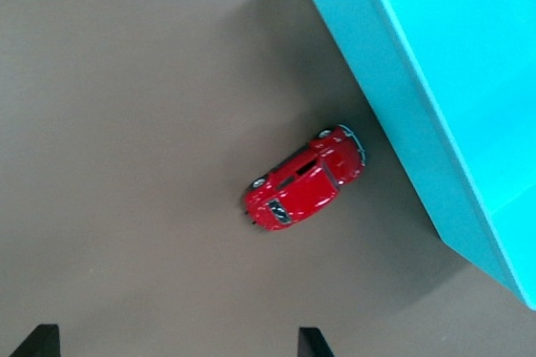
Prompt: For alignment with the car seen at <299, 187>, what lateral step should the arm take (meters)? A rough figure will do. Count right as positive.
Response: +0.08

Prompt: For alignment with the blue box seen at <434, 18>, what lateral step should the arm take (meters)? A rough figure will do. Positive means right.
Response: +0.20

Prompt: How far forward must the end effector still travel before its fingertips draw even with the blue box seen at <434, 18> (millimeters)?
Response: 191

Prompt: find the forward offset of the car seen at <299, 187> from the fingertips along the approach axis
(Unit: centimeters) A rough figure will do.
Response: 16

